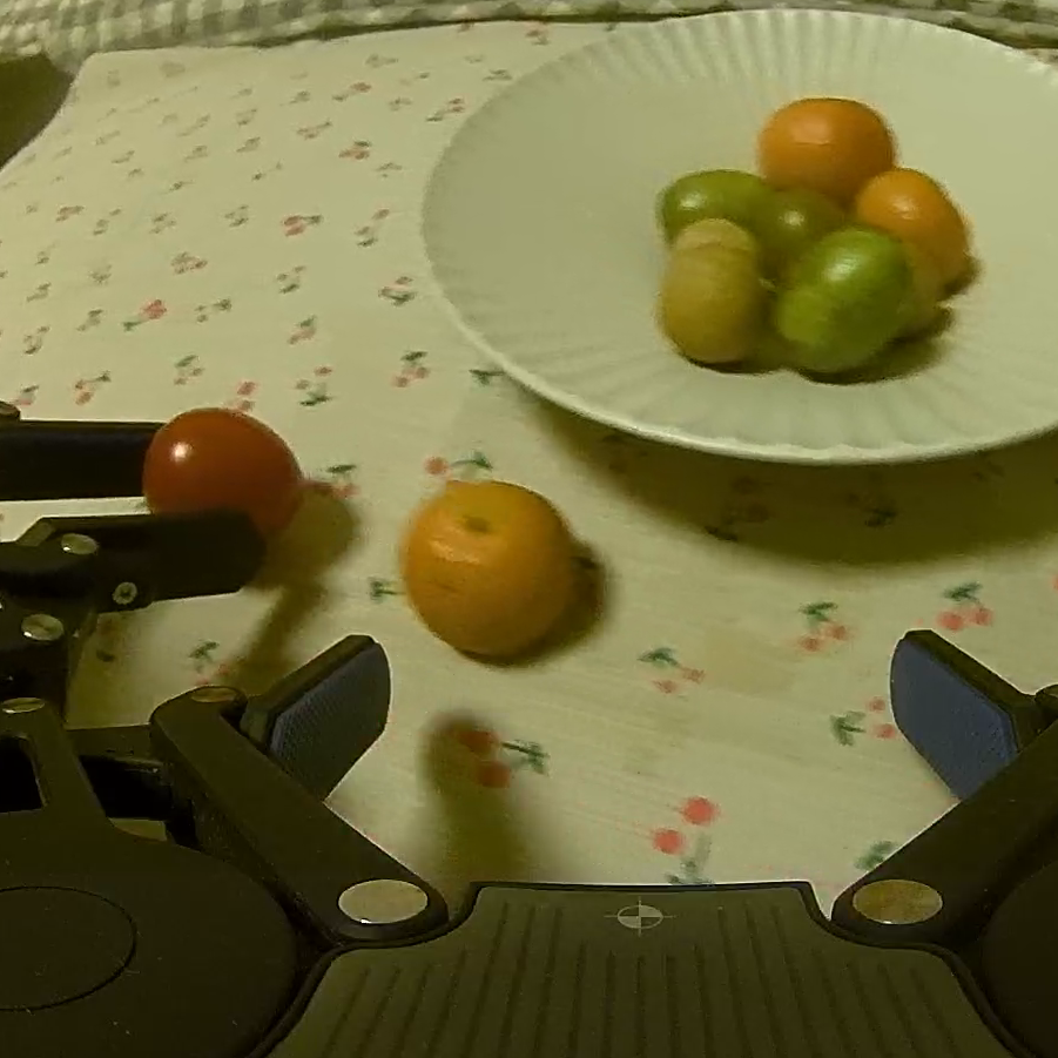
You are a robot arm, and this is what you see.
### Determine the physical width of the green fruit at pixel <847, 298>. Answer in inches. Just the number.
1.3

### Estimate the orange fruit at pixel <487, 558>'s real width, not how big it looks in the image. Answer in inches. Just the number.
1.4

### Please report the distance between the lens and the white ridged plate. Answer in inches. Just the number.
9.0

